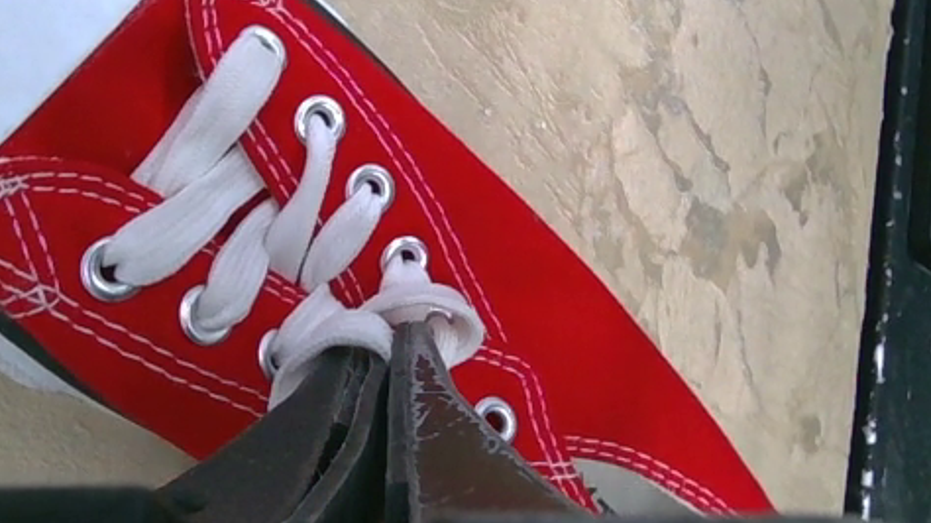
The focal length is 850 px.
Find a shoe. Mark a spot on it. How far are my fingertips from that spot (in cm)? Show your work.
Where the fingertips would meet: pixel (388, 344), depth ≈ 14.8 cm
Shoe: pixel (87, 122), depth ≈ 12.7 cm
Ahead = object depth − fingertip depth = 12.7 − 14.8 = -2.1 cm
Right of the fingertips ≈ -4.5 cm
Down from the fingertips ≈ -3.7 cm
Distance = √(ahead² + right² + down²) = √((-2.1)² + (-4.5)² + (-3.7)²) = 6.2 cm
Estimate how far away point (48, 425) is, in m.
0.156
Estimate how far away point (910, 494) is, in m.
0.298
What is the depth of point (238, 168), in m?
0.141
